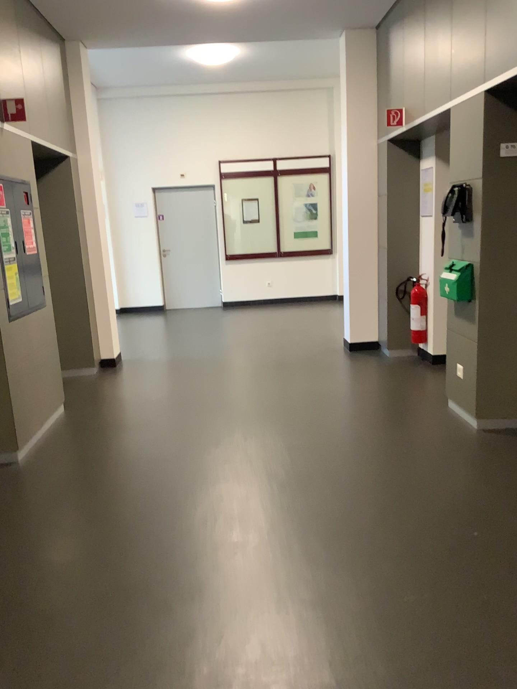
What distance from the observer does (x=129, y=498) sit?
3.05 metres

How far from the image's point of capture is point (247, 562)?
2436 mm

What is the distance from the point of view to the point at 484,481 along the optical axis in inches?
120

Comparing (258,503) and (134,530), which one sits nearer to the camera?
(134,530)

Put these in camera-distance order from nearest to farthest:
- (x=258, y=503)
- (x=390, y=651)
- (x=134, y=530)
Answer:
(x=390, y=651) < (x=134, y=530) < (x=258, y=503)

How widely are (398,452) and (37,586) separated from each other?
6.94 feet

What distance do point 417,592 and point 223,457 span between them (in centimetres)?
157

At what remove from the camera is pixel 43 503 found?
3.06 meters

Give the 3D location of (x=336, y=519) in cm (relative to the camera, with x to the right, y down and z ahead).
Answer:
(37, 85, 274)

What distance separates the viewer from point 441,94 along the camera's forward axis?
381 cm

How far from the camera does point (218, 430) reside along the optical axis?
13.1 feet

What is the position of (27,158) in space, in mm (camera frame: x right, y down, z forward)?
(-1585, -1252, 3904)

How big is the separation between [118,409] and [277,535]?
2.30 m

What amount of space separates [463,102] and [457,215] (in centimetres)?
68

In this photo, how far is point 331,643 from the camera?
1960mm

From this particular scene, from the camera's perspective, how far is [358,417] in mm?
4141

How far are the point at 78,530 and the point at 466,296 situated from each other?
265cm

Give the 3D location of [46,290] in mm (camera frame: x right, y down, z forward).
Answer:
(-1561, -378, 4184)

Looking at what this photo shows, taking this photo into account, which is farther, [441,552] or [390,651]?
[441,552]

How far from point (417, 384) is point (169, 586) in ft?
10.3

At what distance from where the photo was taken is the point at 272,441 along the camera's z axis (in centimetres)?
375

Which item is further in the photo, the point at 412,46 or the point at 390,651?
the point at 412,46

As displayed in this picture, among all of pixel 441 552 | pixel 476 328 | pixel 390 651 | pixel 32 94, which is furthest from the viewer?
pixel 32 94
